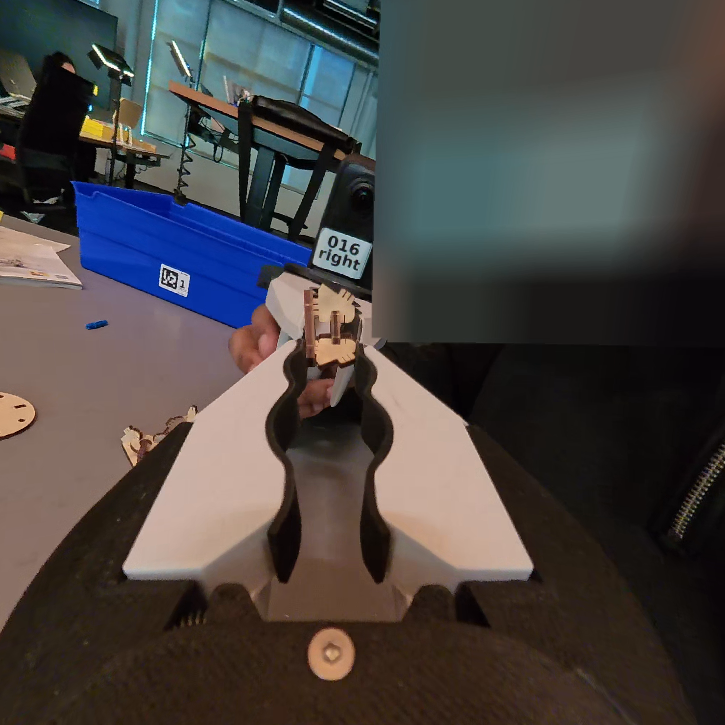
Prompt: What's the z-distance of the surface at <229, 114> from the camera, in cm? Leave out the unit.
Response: 149.3

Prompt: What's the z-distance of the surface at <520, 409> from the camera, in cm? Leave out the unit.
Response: 29.5

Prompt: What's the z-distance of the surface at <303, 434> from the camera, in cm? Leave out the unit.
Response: 34.3

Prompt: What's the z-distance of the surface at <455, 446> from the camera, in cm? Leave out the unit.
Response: 8.9

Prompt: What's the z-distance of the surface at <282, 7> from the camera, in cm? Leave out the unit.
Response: 522.3

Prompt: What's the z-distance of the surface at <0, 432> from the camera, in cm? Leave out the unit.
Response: 22.1

